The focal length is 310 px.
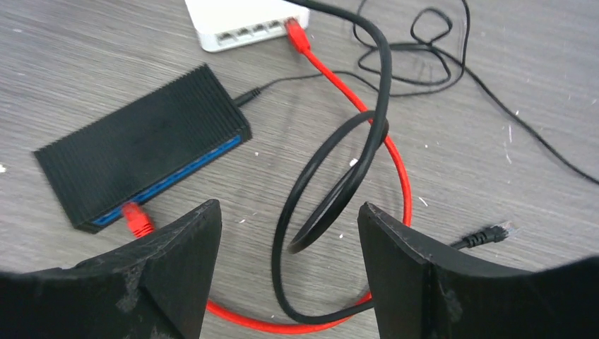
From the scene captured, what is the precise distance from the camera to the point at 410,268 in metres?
0.086

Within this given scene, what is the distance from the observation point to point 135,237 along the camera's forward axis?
0.224m

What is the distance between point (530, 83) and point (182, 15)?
345 mm

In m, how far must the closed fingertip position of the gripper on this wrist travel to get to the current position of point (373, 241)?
0.044

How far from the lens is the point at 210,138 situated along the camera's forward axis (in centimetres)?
22.6

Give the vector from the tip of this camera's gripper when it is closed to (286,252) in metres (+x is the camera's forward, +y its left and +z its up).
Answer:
(0.084, 0.004, -0.042)

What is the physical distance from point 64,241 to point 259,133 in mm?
165

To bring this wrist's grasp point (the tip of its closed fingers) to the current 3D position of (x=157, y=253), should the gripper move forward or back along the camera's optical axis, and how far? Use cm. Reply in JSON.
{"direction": "back", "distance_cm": 6.6}

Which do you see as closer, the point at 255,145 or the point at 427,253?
the point at 427,253

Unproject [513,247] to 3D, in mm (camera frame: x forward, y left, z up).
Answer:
(250, -180, -61)

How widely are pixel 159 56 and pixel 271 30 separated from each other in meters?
0.103

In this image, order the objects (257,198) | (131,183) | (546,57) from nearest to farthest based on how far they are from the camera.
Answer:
1. (131,183)
2. (257,198)
3. (546,57)

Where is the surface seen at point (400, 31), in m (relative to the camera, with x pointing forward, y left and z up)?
(0.304, -0.105, 0.142)

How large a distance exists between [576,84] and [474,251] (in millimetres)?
215

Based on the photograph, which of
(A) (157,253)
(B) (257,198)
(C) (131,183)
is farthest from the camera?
(B) (257,198)

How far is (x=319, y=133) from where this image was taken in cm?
26.3

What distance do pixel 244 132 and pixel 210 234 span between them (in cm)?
12.1

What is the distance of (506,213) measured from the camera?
258 mm

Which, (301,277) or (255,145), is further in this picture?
(255,145)

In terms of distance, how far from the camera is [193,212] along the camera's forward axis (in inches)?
4.89

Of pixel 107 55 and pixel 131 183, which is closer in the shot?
pixel 131 183

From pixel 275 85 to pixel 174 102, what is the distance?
0.089 meters

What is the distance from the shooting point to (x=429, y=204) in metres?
0.254

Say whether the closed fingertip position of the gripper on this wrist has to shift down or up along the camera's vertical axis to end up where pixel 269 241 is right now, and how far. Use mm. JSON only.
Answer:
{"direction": "down", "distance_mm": 34}

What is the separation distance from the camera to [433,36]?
30.6 cm

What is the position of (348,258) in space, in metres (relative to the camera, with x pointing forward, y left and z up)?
(0.235, -0.041, -0.066)

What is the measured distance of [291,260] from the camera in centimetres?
23.1
